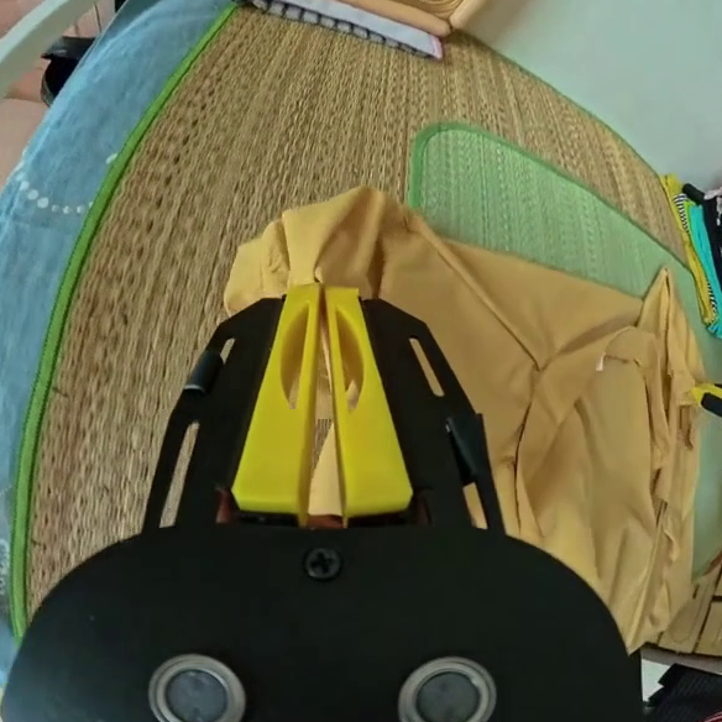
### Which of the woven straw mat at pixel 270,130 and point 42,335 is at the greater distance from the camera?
The woven straw mat at pixel 270,130

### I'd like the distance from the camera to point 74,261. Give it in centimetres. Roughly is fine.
22 centimetres

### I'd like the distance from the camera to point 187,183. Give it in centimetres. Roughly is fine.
26 centimetres

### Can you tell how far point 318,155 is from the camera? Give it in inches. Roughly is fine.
13 inches

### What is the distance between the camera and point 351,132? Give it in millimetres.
336 millimetres

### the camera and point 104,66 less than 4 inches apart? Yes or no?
No

